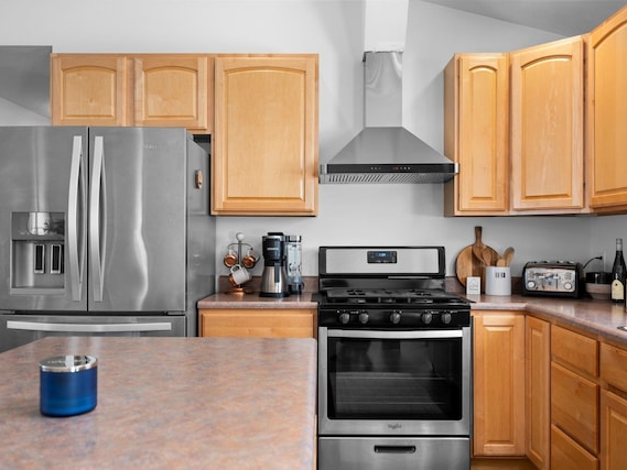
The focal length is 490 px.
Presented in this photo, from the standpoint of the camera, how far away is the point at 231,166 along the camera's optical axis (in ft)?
9.32

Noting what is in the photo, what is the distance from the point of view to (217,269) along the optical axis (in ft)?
10.5

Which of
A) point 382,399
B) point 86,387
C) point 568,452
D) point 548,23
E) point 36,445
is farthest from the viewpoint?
point 548,23

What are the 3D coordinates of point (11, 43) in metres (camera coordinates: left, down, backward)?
(1.96, -1.24, -3.18)

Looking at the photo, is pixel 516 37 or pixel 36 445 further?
pixel 516 37

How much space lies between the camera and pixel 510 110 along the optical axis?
9.13 feet

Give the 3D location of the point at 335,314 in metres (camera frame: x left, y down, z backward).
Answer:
(-0.11, 0.41, -2.54)

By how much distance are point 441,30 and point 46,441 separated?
3.20 m

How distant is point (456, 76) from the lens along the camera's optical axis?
2.84 m

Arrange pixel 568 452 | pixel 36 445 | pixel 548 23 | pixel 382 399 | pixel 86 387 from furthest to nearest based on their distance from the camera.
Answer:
1. pixel 548 23
2. pixel 382 399
3. pixel 568 452
4. pixel 86 387
5. pixel 36 445

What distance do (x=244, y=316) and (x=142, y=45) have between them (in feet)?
6.33

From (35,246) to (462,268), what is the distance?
2473mm

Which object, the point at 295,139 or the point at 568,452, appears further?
the point at 295,139

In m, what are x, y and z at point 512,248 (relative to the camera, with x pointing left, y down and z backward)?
(-1.28, 0.08, -3.14)

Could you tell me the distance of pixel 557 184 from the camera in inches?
104

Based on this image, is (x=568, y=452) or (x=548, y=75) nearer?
(x=568, y=452)

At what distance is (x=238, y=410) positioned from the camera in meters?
0.87

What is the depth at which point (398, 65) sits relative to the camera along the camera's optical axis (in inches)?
119

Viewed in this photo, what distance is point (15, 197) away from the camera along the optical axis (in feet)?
8.11

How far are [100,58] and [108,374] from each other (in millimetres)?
2325

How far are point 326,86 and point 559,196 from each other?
1559 mm

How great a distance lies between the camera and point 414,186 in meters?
3.19

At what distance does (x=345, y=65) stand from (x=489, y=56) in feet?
2.94
